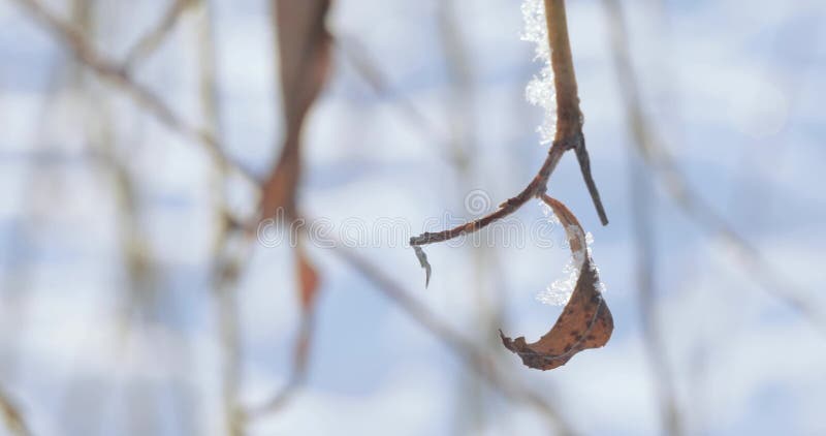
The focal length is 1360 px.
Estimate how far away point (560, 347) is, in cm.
19.1
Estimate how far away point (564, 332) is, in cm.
19.1
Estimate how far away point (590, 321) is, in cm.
19.1
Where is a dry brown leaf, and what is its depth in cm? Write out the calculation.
Position in the image: (574, 316)
Edges: (558, 366), (580, 225)
Apparent span = sqrt((580 - 558)**2 + (366 - 225)**2) = 143 px
Actual span ~ 2.0 cm
Distance from the camera = focal length * actual span / apparent span = 1360 * 2.0 / 143 = 19.0 cm
